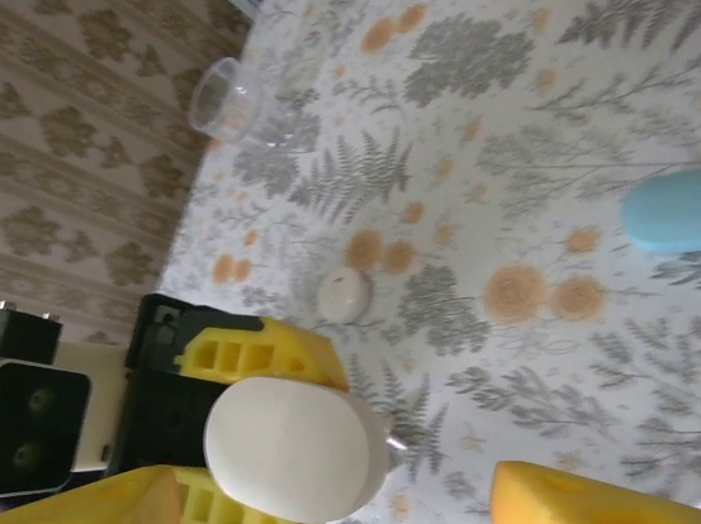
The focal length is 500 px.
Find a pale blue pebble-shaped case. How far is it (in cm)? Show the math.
Pixel: (676, 212)
Endpoints: (676, 172), (676, 253)
Size in pixels = 253 - 172 = 81 px
Real size ≈ 4.3 cm
Distance from the camera = focal length × real size / size in pixels = 500 × 4.3 / 81 = 26.5 cm
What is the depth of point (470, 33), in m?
0.422
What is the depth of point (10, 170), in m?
0.620
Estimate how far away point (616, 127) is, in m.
0.315
